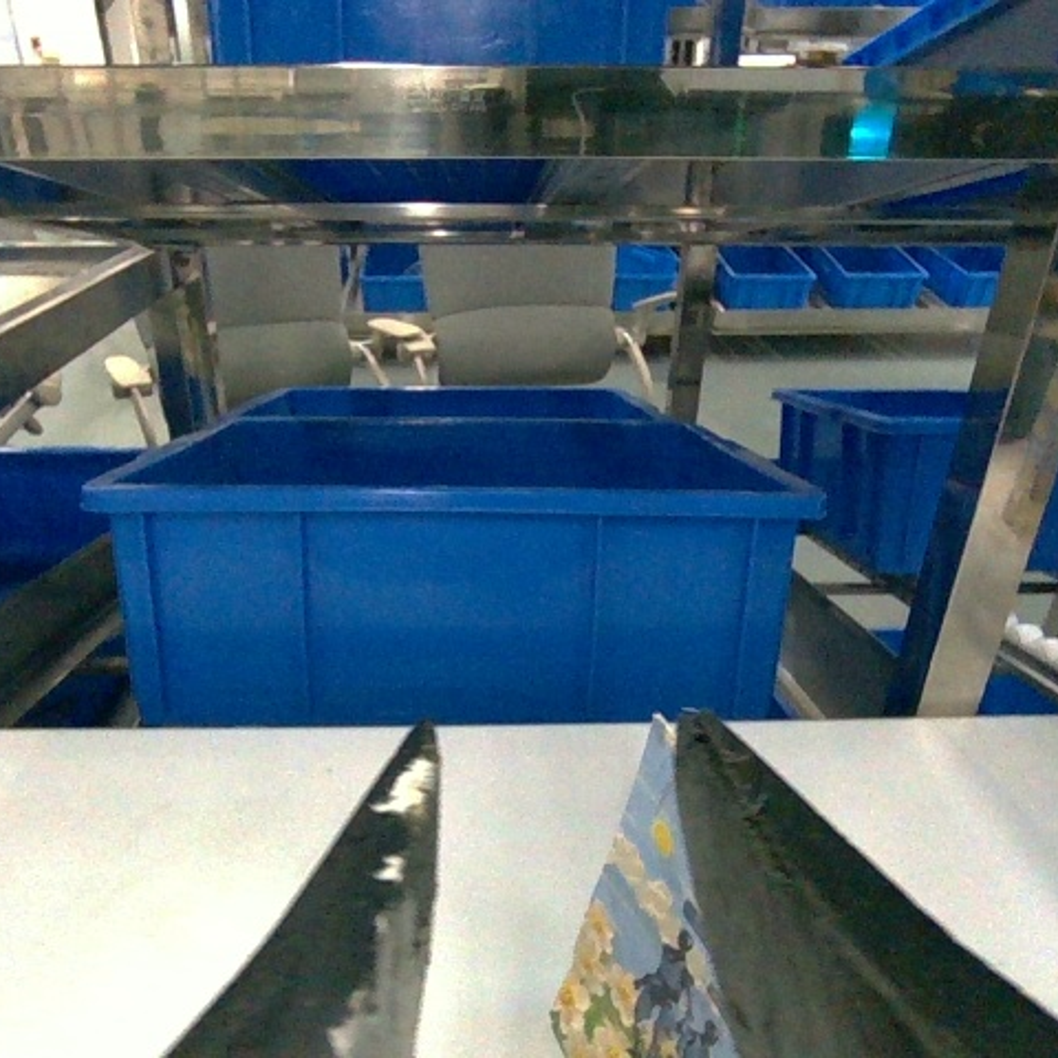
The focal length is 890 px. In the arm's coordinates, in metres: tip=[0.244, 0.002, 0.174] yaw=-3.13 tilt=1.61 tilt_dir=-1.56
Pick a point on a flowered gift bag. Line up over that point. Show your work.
Flowered gift bag: pixel (638, 997)
Going straight down, the gripper lands: below the picture
Gap right in the picture ≈ 0.042 m
Gap up in the picture ≈ 0.117 m
Picture right, in the arm's axes = (cos(yaw), sin(yaw)) = (cos(-3.13), sin(-3.13)) = (-1.000, -0.012)
Picture up, in the arm's axes = (-sin(yaw), cos(yaw)) = (0.012, -1.000)
Move = gap right · picture right + gap up · picture up = 0.042 · (-1.000, -0.012) + 0.117 · (0.012, -1.000) = (-0.041, -0.118) m
New position = tip + move = (0.244, 0.002) + (-0.041, -0.118) = (0.203, -0.116) m
Distance to move = √((-0.041)² + (-0.118)²) = 0.125 m
Lined up already (within 0.02 m)? 0.125 ≥ 0.02, so no
